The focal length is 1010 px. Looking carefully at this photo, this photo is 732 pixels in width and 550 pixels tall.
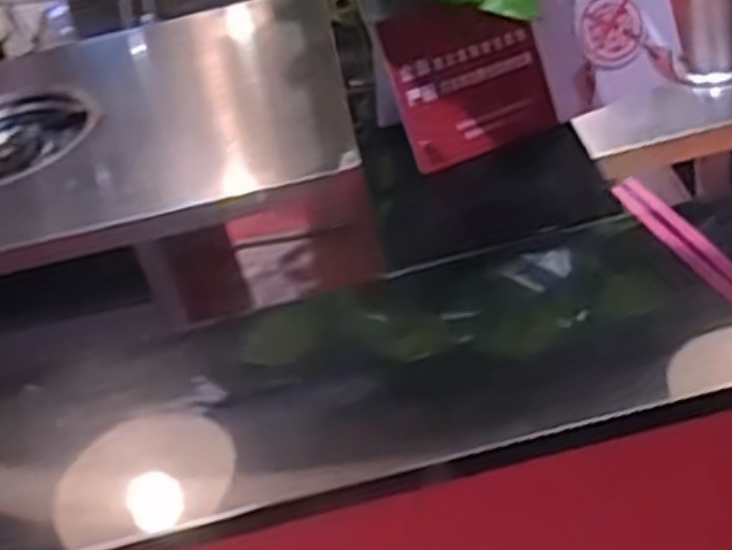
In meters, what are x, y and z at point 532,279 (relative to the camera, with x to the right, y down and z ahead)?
(0.120, 0.003, 0.723)

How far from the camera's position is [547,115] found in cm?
64.6

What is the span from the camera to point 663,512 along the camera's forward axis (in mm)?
1250

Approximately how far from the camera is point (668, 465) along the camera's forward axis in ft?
4.07

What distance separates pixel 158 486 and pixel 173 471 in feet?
0.12

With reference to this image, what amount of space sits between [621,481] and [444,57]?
0.81 m

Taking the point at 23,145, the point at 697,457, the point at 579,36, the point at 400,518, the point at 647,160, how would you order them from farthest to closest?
the point at 23,145
the point at 647,160
the point at 400,518
the point at 697,457
the point at 579,36

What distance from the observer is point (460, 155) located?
2.081 feet

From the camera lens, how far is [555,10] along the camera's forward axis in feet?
2.08

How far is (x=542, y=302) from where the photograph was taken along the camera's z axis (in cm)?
76.3

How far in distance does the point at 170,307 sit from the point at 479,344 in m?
0.89

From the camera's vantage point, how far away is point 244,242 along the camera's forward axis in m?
2.23

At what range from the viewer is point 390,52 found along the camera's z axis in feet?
2.02

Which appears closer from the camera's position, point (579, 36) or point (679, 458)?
point (579, 36)

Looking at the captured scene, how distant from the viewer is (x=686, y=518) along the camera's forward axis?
1238 mm

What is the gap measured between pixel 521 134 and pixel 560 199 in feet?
0.17

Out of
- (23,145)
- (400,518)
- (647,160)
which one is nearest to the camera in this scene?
(400,518)

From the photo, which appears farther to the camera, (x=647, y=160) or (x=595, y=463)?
(x=647, y=160)

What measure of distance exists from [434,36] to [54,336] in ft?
3.62

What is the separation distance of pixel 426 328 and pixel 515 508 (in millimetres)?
598

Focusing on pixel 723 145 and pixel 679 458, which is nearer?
pixel 679 458

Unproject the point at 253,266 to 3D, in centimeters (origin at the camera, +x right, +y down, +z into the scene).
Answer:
(-27.4, -2.1, 249.9)

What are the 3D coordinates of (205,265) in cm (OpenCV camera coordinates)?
(-33.1, -2.1, 210.8)
